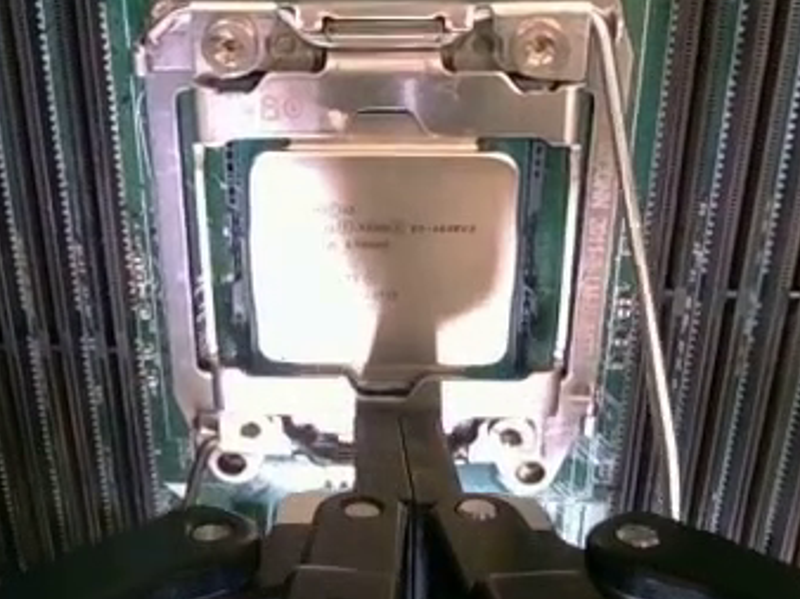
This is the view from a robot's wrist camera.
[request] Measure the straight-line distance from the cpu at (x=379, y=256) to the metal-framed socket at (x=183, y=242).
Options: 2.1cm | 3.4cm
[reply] 3.4cm
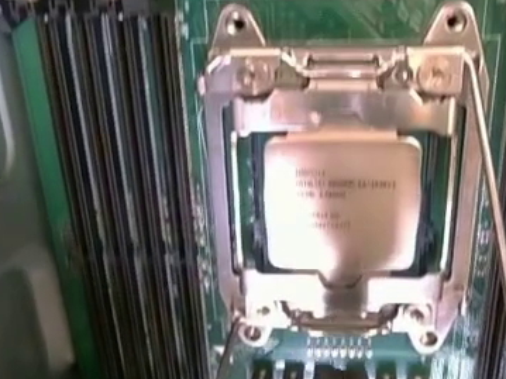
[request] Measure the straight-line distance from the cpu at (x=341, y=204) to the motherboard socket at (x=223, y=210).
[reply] 3.6cm
